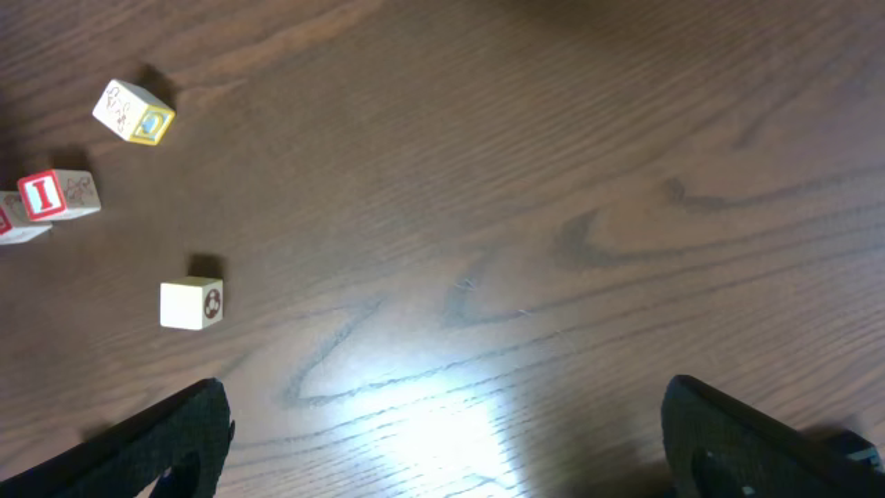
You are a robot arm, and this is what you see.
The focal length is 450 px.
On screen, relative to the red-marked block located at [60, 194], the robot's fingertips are lower.
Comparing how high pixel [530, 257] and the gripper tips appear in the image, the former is higher.
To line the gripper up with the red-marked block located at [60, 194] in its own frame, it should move 10 in left and 1 in down.
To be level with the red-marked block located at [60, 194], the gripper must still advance 9 in.
